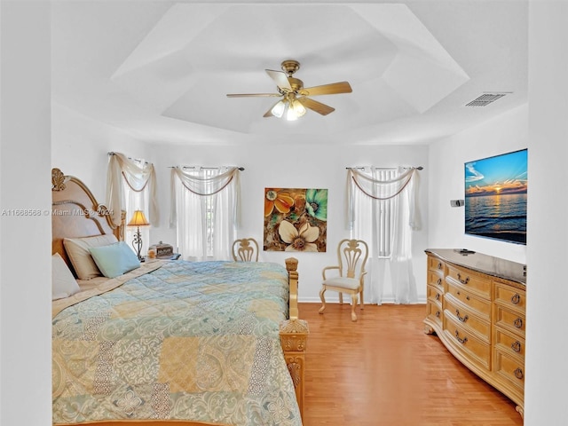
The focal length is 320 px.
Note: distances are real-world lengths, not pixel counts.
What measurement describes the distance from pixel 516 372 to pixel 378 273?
283cm

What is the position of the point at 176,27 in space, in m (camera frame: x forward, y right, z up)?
(2.20, -0.74, 1.27)

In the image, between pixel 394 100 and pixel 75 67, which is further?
pixel 394 100

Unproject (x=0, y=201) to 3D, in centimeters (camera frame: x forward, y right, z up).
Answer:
(62, -55, 2)

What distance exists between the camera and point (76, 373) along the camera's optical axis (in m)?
1.88

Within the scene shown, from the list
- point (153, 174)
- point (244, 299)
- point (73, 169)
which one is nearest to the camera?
point (244, 299)

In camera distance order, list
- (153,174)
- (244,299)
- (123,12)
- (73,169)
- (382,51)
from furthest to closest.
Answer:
(153,174) → (73,169) → (382,51) → (244,299) → (123,12)

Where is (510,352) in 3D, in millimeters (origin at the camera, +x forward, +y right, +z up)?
(2484, 1761, -1086)

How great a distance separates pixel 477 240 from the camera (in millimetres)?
3863

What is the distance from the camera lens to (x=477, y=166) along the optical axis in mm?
3711

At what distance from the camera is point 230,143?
5148mm

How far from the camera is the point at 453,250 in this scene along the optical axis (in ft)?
12.8

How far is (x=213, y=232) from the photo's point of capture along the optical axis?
17.5 feet

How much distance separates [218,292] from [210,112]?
7.62ft

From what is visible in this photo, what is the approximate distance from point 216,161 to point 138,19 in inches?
137

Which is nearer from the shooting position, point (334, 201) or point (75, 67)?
point (75, 67)

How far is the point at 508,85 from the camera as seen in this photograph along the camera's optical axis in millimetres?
2650

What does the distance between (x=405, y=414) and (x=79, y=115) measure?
169 inches

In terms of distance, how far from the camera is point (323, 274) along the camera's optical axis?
493cm

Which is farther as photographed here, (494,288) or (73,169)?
(73,169)

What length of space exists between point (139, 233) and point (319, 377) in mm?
3122

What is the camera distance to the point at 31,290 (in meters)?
0.71

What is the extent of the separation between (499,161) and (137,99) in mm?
3749
